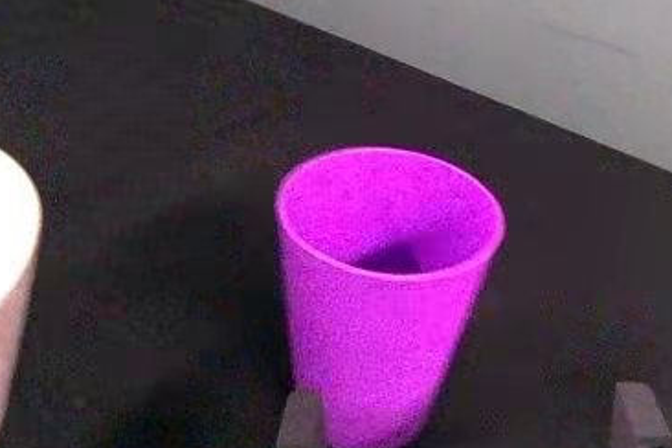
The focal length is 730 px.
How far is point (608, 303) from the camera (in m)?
0.32
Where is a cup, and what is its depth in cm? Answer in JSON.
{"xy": [382, 291], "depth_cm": 19.2}
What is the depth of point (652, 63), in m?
0.71
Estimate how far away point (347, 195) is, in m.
0.24
